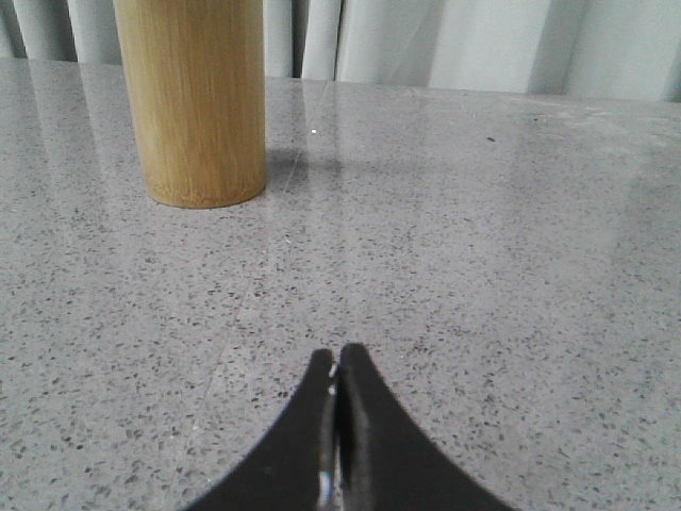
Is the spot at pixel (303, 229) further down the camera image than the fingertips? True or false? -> False.
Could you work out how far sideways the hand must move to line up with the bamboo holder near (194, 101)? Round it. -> Left: 3 inches.
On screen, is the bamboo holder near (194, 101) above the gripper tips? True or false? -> True.
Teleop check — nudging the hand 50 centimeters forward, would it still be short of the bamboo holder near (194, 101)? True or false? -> False.
